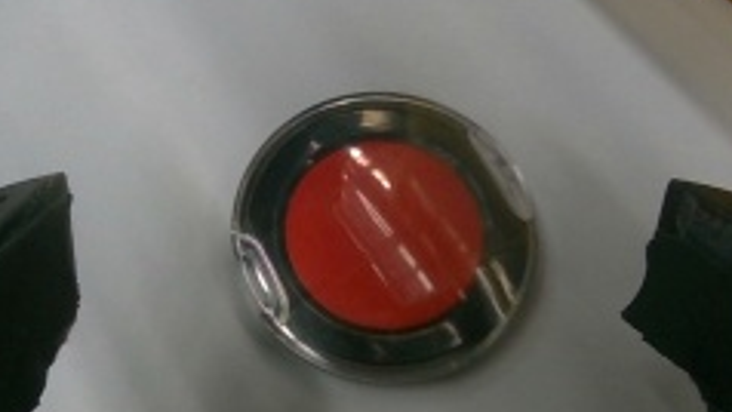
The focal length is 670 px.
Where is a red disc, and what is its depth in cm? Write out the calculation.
Location: (382, 232)
Edges: (284, 235), (484, 235)
Apparent span = 484 - 284 = 200 px
Real span ≈ 4.0 cm
Depth = focal length × real span / apparent span = 670 × 4.0 / 200 = 13.4 cm
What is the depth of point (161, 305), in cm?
14.0
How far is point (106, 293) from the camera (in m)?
0.141
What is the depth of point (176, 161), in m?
0.153
